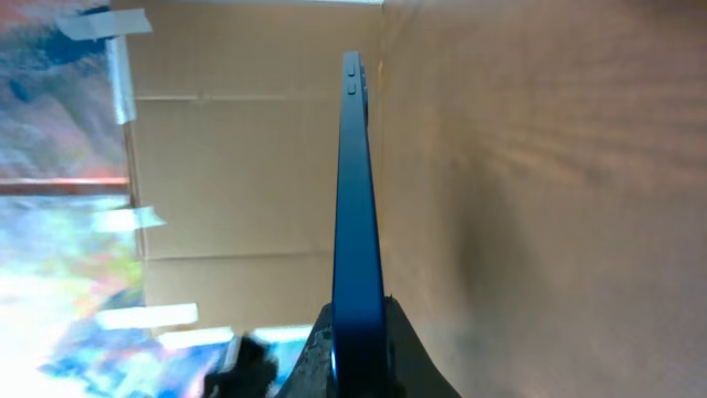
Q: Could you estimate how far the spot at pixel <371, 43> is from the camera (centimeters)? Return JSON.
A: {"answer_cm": 83.2}
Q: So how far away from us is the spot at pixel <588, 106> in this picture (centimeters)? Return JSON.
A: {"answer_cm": 22.0}
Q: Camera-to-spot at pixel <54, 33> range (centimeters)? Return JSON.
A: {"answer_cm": 76.3}
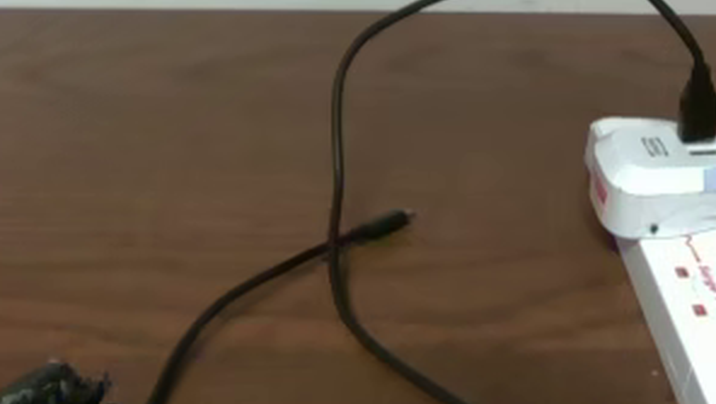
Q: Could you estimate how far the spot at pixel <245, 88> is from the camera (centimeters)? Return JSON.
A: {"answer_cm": 50.8}
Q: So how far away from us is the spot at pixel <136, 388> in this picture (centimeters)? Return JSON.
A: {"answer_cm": 31.9}
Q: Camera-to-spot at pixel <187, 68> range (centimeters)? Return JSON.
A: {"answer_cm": 53.2}
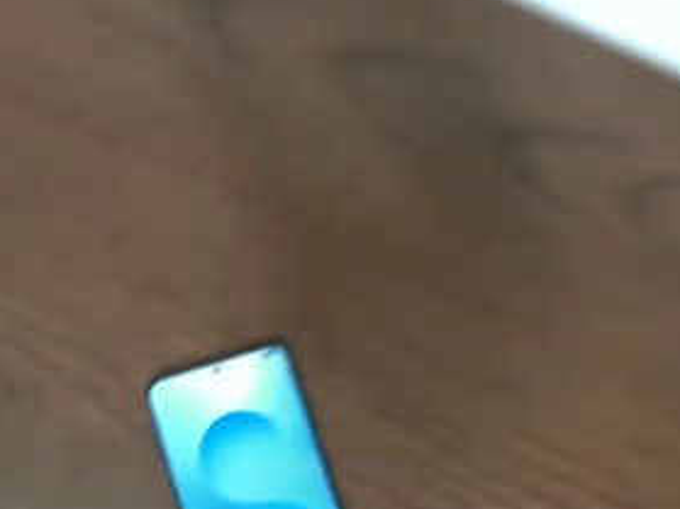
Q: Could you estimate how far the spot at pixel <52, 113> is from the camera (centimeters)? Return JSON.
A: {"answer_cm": 43.9}
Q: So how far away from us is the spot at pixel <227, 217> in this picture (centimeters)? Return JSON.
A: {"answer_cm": 44.0}
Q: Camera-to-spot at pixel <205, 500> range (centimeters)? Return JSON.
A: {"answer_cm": 38.3}
